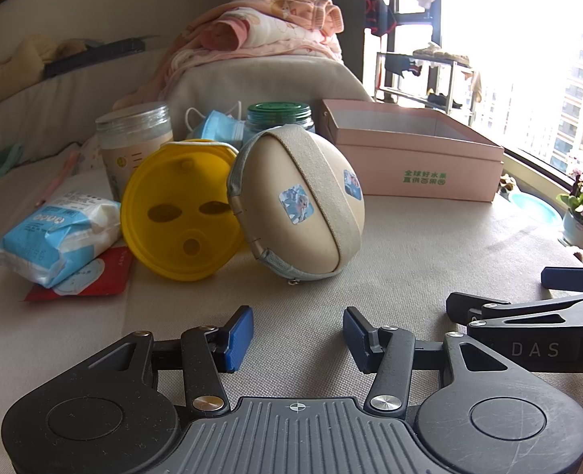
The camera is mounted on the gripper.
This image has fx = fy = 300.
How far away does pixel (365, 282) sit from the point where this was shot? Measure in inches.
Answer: 7.5
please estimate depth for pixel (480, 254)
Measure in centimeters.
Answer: 21.0
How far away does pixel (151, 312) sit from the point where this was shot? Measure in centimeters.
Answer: 16.6
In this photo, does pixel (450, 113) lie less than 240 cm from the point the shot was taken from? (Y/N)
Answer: Y
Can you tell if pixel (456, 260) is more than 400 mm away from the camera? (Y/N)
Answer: N
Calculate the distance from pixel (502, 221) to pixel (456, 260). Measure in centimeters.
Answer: 10.8
